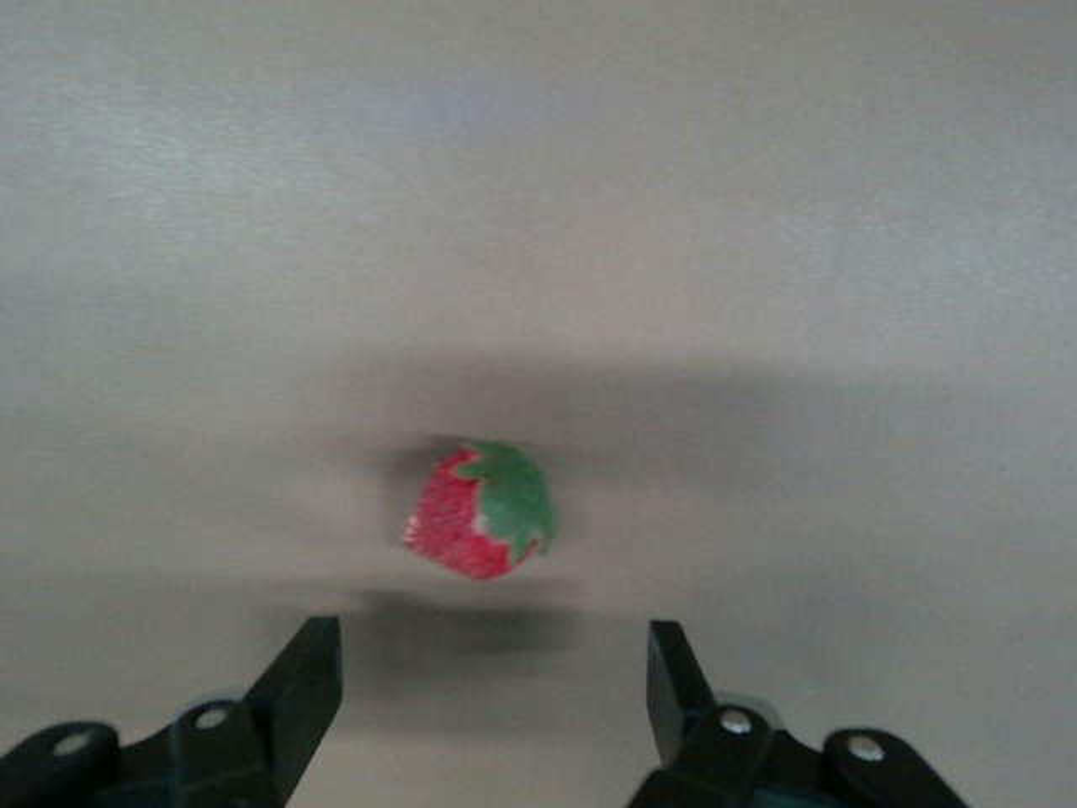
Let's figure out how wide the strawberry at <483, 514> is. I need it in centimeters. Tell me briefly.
Maybe 3 centimetres.
